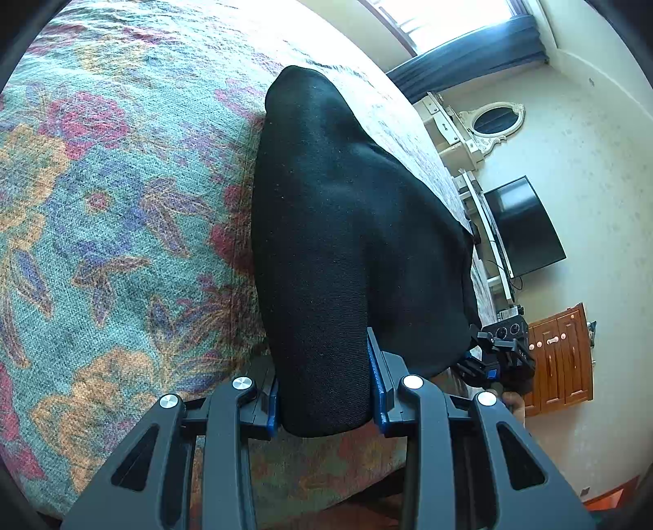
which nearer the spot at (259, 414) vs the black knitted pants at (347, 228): the spot at (259, 414)
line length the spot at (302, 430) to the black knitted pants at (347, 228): 8.9 centimetres
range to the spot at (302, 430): 7.7 centimetres
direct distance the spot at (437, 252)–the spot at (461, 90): 359.4 centimetres
